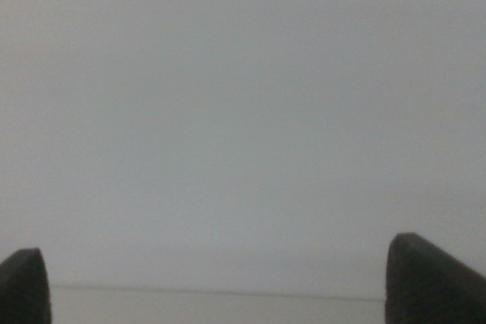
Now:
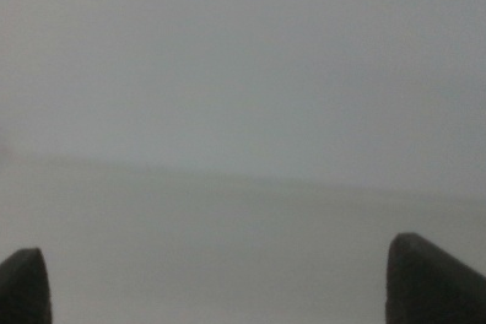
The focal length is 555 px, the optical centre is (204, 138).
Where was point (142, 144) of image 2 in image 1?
[139, 267]
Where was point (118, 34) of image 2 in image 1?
[111, 171]
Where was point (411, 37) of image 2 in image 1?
[381, 156]
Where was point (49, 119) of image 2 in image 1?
[49, 251]
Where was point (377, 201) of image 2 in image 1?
[369, 307]
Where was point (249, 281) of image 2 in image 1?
out of view
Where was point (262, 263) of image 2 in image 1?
out of view
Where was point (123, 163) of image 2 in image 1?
[121, 286]
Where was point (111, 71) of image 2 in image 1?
[106, 204]
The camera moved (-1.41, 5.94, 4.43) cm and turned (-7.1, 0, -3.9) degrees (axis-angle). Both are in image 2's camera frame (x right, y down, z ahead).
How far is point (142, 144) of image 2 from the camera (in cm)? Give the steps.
In image 1: (139, 267)
Lens distortion: small
With the camera's turn undone = (139, 267) rotated by (7.1, 0, 3.9) degrees = (134, 192)
Parallax in y = 192 - 144 = 48 px
Pixels from centre = 192 - 138 = 54 px
Depth = (focal length · move down - pixels from centre · move ahead) / parallax = (555 · 5.94 - 54 · 4.43) / 48 = (3296.7 - 239.22) / 48 = 3057.48 / 48 = 63.7 cm
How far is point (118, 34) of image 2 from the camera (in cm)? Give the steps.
In image 1: (111, 171)
Lens distortion: small
With the camera's turn undone = (111, 171) rotated by (7.1, 0, 3.9) degrees = (111, 96)
Parallax in y = 96 - 34 = 62 px
Pixels from centre = 96 - 138 = -42 px
Depth = (focal length · move down - pixels from centre · move ahead) / parallax = (555 · 5.94 - (-42) · 4.43) / 62 = (3296.7 - (-186.06)) / 62 = 3482.76 / 62 = 56.2 cm
